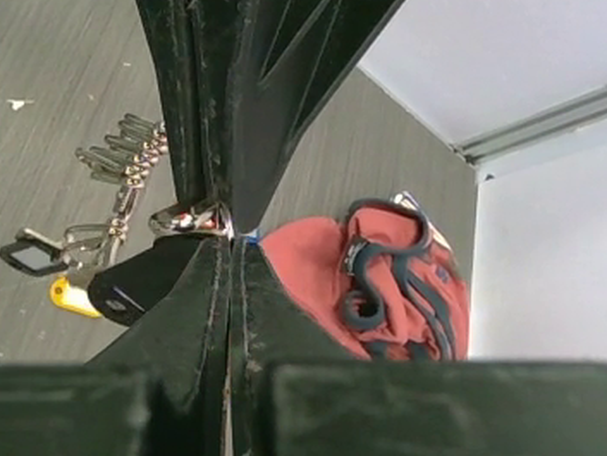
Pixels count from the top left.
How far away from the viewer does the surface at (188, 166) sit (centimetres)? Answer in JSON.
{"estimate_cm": 15.5}

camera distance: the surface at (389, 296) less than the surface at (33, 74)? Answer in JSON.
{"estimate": false}

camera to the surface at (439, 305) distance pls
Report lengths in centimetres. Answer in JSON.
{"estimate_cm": 72.3}

